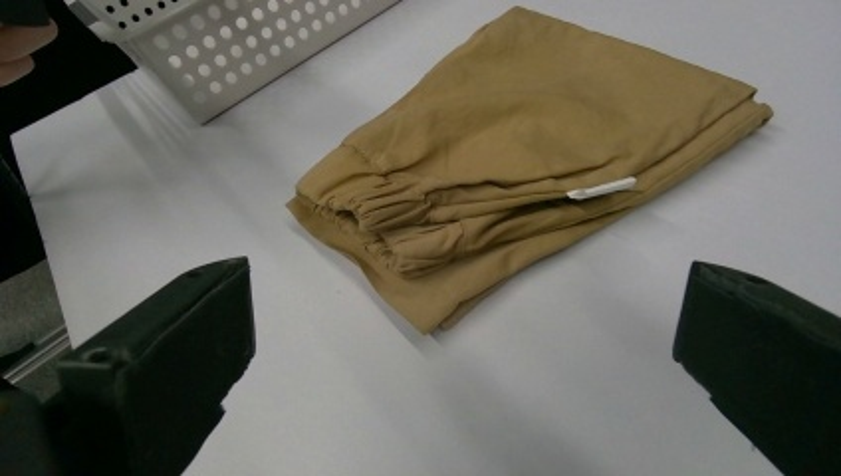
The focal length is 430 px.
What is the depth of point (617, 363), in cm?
17.6
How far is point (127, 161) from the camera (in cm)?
35.5
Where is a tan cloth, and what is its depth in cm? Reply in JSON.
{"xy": [552, 112], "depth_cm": 24.4}
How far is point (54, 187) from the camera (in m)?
0.355
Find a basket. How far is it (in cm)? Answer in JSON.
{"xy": [217, 46], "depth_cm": 33.5}
